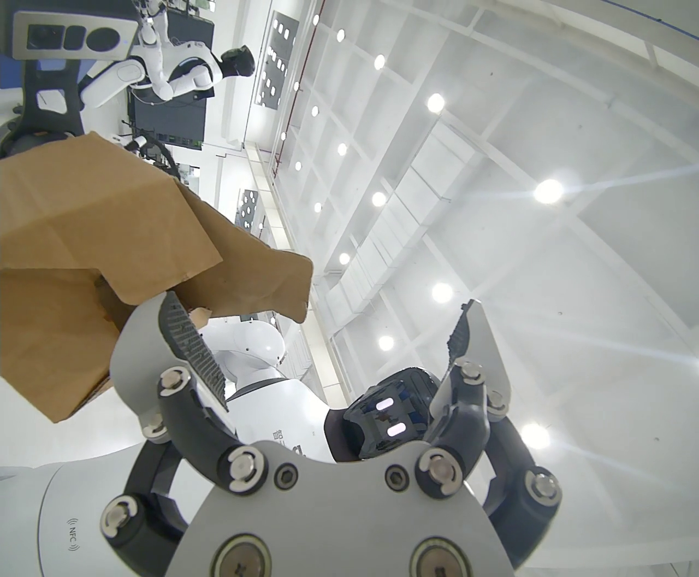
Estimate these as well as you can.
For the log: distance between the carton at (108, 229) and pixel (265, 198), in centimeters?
Around 751.1 cm.

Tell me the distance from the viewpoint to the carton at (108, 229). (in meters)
0.084 m or so.

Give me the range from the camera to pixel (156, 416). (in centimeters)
I'd say 7.5 cm.

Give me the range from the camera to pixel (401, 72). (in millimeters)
The depth is 4038 mm.

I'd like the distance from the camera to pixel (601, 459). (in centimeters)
About 257.8 cm.

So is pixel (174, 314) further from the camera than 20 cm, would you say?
No

